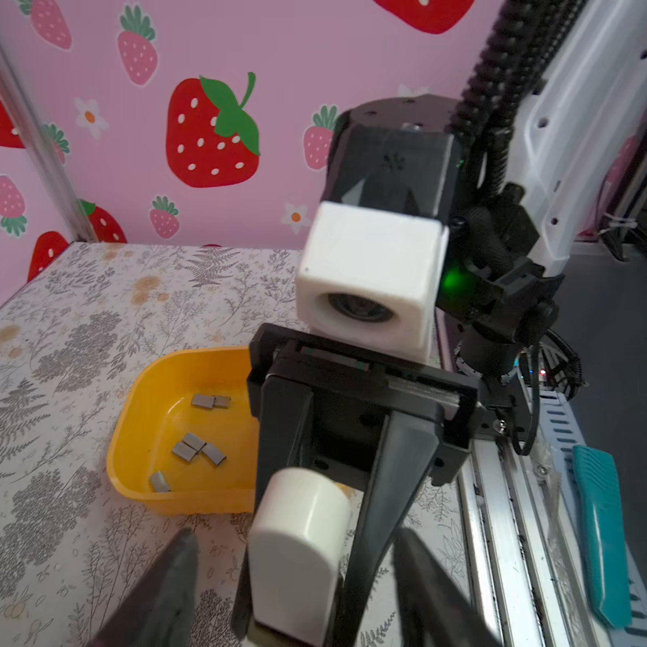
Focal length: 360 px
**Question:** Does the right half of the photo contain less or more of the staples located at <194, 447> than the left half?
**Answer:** less

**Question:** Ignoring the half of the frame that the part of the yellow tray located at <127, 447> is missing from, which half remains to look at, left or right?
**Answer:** left

